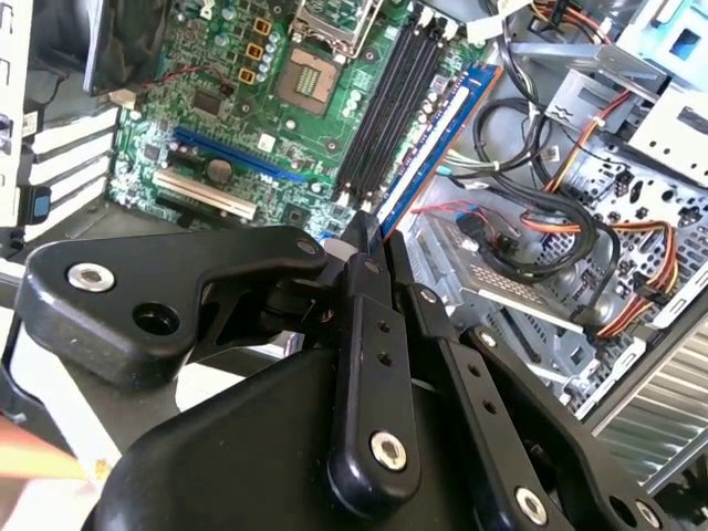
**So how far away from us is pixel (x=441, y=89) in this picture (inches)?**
13.5 inches

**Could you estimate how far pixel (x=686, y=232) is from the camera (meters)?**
0.294 meters

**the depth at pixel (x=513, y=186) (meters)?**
0.353 meters

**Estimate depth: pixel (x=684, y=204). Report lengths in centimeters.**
30.3 centimeters

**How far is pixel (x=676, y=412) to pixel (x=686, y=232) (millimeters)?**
382 millimeters

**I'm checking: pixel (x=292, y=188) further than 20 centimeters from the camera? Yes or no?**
yes

